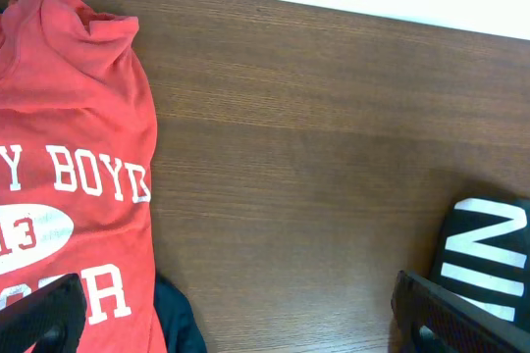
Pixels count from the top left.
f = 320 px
Question: the black garment at x=494, y=260 less than 8 inches from the end effector fingertips
Answer: no

